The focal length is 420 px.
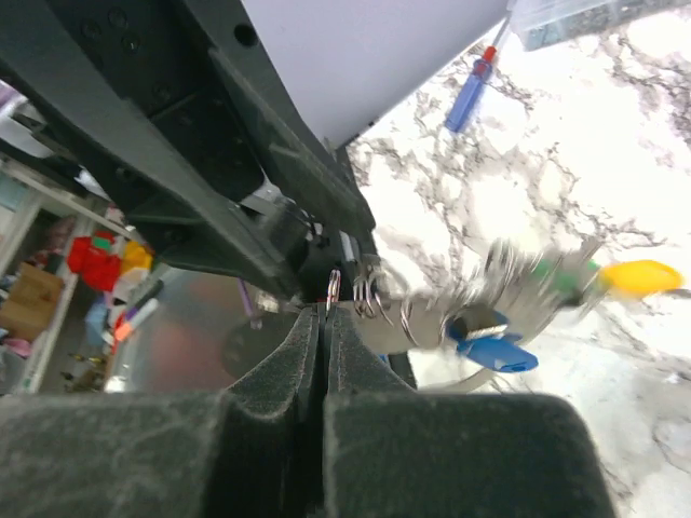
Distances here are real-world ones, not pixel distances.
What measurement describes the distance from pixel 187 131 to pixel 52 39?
53mm

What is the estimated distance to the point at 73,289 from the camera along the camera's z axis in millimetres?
2168

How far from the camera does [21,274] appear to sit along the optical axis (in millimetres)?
2031

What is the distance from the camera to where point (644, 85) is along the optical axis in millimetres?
381

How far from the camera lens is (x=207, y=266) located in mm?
157

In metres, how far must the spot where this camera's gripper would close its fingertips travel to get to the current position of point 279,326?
0.420

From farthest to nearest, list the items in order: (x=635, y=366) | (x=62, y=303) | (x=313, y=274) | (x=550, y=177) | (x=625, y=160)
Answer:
(x=62, y=303), (x=313, y=274), (x=550, y=177), (x=625, y=160), (x=635, y=366)

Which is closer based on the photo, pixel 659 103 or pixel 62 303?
pixel 659 103

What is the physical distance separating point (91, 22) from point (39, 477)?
160mm

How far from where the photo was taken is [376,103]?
680mm

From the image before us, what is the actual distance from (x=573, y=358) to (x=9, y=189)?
271.5 cm

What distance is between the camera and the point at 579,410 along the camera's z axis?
29.5cm

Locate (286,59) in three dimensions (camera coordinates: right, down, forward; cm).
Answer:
(-9.0, -29.3, 61.0)

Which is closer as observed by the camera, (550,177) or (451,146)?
(550,177)

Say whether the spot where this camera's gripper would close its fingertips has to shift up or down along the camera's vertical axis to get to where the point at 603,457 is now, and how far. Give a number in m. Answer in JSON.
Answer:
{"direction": "down", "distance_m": 0.108}

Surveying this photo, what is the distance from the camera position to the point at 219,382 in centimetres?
58.1

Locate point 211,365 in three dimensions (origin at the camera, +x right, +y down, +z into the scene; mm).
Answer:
(-200, 150, 613)

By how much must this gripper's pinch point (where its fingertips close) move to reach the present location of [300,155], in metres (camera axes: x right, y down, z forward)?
(-0.010, -0.055, -0.006)

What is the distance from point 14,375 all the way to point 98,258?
0.648 meters

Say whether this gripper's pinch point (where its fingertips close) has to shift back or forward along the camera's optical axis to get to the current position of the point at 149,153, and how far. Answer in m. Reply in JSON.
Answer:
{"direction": "back", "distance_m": 0.019}

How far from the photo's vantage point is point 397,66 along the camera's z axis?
64.2 cm

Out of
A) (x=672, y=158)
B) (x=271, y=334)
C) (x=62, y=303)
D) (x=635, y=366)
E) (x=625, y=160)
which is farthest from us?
(x=62, y=303)

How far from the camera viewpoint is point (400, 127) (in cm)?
59.5

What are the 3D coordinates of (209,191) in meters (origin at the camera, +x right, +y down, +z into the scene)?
(-0.043, -0.022, 0.132)

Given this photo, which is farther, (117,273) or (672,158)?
(117,273)

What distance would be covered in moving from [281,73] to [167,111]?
0.511 meters

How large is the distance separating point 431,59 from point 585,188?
1.225 feet
